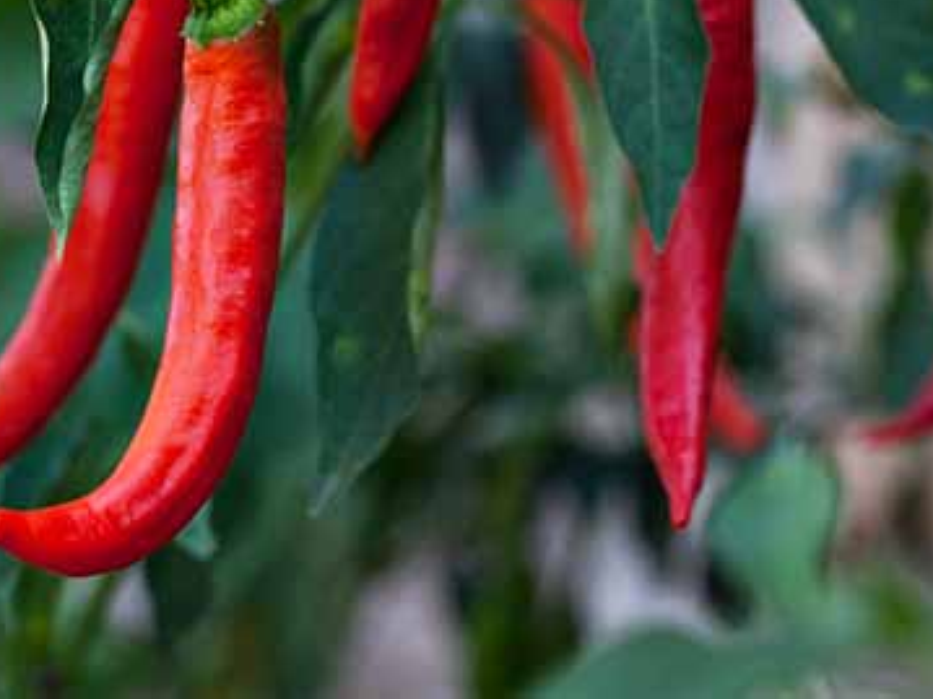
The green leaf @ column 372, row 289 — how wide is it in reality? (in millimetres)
15 mm

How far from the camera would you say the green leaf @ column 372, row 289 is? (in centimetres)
52 cm

